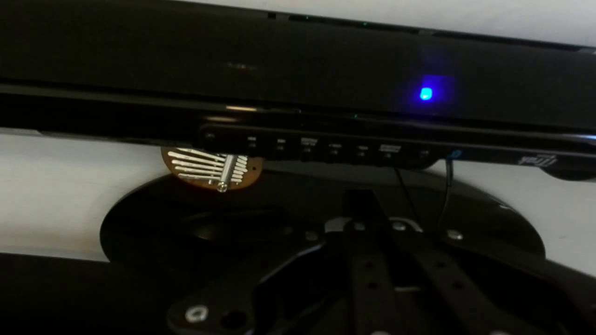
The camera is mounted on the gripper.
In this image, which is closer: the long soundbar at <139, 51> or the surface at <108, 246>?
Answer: the long soundbar at <139, 51>
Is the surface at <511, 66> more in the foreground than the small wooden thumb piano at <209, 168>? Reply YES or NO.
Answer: YES
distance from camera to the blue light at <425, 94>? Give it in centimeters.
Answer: about 16.1 centimeters
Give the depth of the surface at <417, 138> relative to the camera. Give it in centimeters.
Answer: about 15.8 centimeters
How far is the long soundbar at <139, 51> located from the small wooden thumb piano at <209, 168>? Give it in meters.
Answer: about 0.093 meters
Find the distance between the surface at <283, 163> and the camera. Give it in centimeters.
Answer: about 25.5 centimeters
